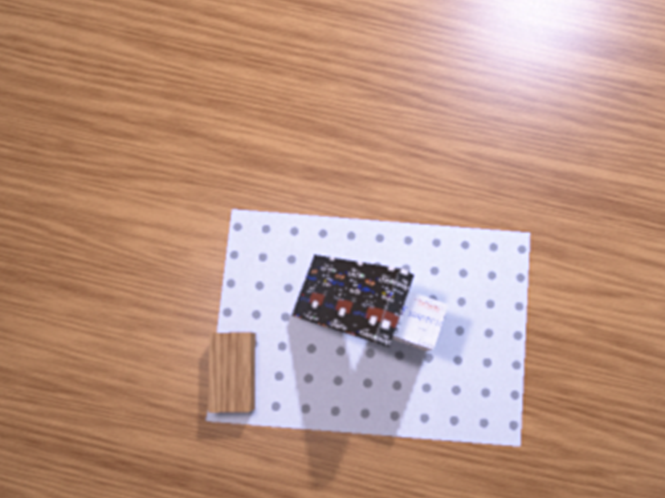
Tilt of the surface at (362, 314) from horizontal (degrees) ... 52
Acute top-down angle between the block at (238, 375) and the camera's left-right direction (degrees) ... 89
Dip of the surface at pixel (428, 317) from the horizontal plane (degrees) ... 0
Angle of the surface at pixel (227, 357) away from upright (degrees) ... 90
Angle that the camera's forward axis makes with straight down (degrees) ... 10
